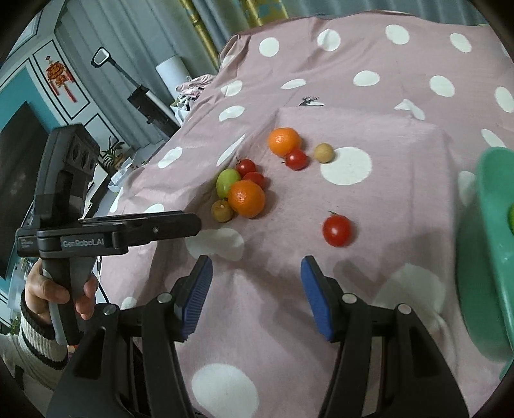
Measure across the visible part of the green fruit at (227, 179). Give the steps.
True size ≈ 3.9 cm
Opposite edges: (217, 193), (235, 170)
Apparent size = sqrt((235 - 217)^2 + (193 - 170)^2) = 29 px
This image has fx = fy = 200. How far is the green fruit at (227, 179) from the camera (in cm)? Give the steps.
Depth = focal length * true size / apparent size = 200 * 3.9 / 29 = 26.9 cm
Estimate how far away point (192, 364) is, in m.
0.138
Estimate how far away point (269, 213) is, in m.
0.232
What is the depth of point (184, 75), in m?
0.939
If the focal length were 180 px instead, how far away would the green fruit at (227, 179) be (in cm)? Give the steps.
Depth = focal length * true size / apparent size = 180 * 3.9 / 29 = 24.2 cm
